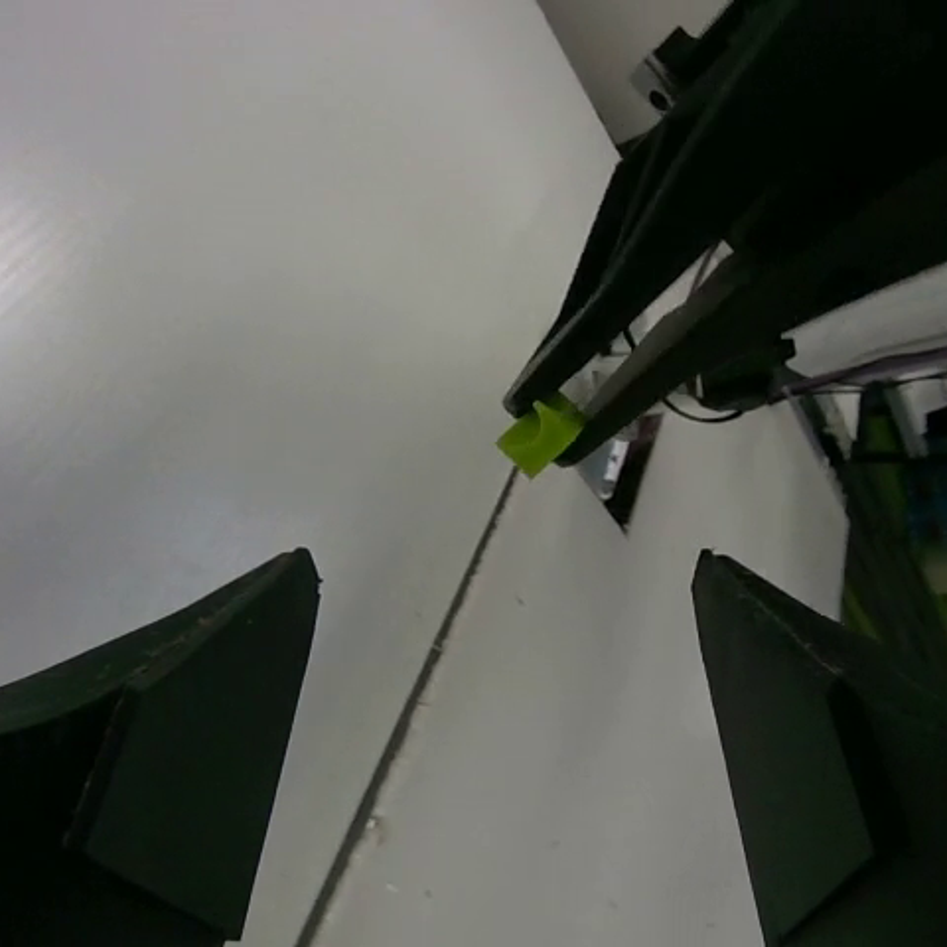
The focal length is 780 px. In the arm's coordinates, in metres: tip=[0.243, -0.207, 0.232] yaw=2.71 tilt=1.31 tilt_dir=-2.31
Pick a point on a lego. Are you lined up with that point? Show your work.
Lego: pixel (535, 437)
Spot straight below the gripper: (68, 644)
Error right in the image: about 0.025 m
Error up in the image: about 0.038 m
Image right, in the arm's axes = (cos(yaw), sin(yaw)) = (cos(2.71), sin(2.71)) = (-0.908, 0.418)
Image up, in the arm's axes = (-sin(yaw), cos(yaw)) = (-0.418, -0.908)
Move = error right * image right + error up * image up = 0.025 * (-0.908, 0.418) + 0.038 * (-0.418, -0.908) = (-0.039, -0.024) m
New position = tip + move = (0.243, -0.207) + (-0.039, -0.024) = (0.204, -0.231) m
Length of the move = sqrt((-0.039)^2 + (-0.024)^2) = 0.046 m
Lined up (within 0.02 m)? 0.046 >= 0.02, so no
